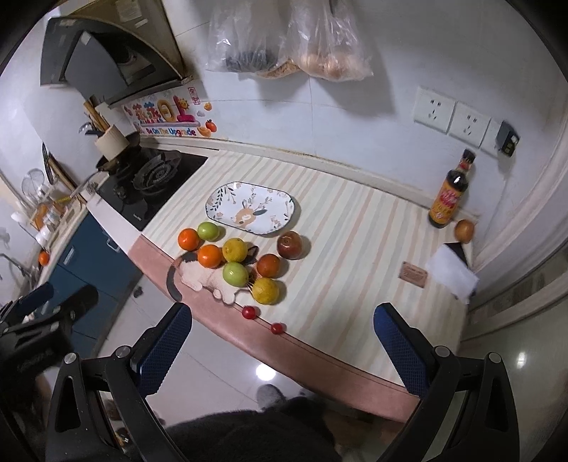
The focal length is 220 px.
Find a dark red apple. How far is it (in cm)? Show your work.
Location: (289, 245)
Edges: (289, 231), (290, 260)
Apparent span = √((290 − 289)² + (260 − 231)²) = 29 px
Actual span ≈ 6.8 cm
Distance = focal length × actual span ÷ apparent span = 220 × 6.8 ÷ 29 = 51.6 cm
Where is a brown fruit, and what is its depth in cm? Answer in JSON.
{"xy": [464, 230], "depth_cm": 44.2}
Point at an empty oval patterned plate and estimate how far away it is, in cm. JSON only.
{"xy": [250, 207], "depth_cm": 63.3}
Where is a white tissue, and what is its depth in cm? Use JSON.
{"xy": [451, 275], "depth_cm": 42.5}
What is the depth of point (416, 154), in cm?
45.3
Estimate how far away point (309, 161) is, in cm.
67.3
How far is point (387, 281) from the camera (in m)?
0.465
